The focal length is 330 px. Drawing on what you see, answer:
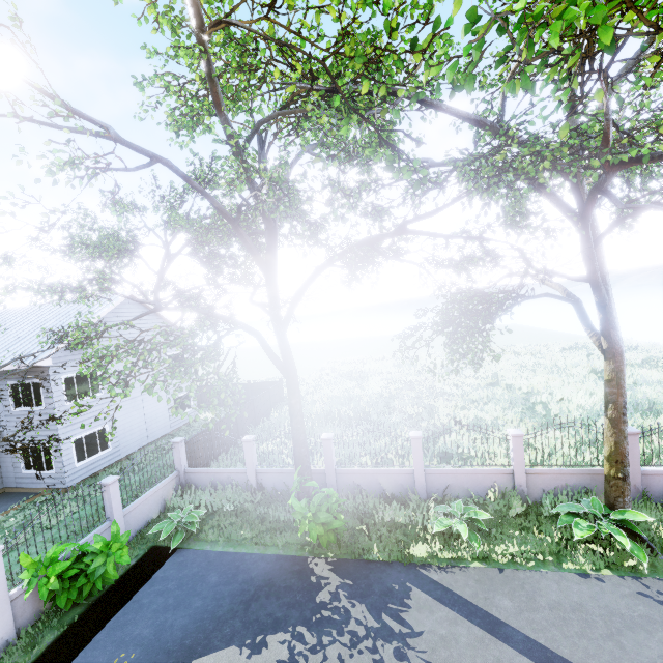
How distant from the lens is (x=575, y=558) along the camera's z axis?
868 cm

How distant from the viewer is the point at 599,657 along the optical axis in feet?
21.2

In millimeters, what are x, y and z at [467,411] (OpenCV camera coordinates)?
(8103, 4776, 19719)

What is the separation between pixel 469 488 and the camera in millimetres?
11711

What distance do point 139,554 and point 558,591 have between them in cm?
1211

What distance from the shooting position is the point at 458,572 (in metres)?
8.83

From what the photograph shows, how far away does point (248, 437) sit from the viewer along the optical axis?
43.7 feet

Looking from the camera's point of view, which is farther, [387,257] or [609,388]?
[609,388]

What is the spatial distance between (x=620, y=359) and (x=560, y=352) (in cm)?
2855

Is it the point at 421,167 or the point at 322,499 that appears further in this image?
the point at 322,499

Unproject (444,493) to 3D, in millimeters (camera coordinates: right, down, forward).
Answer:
(4074, 5823, 11906)

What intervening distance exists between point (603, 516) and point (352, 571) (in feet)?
24.7

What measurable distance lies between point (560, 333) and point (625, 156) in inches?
2310

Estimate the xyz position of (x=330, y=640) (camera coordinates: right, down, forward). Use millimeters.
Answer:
(-11, 6865, 7359)

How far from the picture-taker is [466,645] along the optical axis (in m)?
6.95

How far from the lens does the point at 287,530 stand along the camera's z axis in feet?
36.4

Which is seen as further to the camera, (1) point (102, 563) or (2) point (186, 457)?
(2) point (186, 457)

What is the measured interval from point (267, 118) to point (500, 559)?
44.2 feet

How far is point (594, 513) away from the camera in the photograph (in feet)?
30.7

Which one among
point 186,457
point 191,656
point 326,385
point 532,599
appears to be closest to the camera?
point 191,656

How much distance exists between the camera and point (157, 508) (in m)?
12.8

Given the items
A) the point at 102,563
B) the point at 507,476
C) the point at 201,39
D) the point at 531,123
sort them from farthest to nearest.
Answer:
the point at 507,476 → the point at 102,563 → the point at 201,39 → the point at 531,123

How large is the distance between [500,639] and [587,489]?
6.37 m
